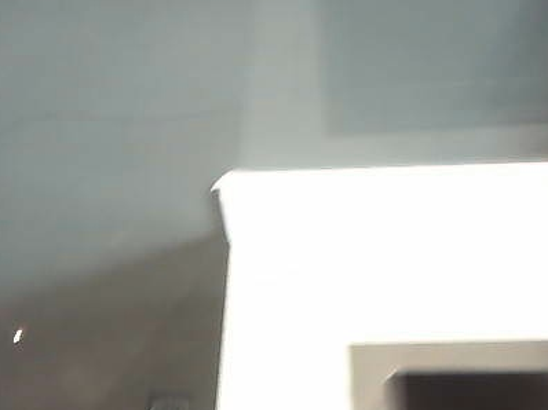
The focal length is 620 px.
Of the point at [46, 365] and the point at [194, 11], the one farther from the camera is the point at [46, 365].
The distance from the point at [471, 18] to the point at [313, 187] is 0.162 meters.
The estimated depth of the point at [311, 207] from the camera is 0.488 meters.
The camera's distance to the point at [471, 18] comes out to 0.388 meters.
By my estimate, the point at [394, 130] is 0.450 meters from the camera.
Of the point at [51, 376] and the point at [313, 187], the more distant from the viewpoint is the point at [51, 376].
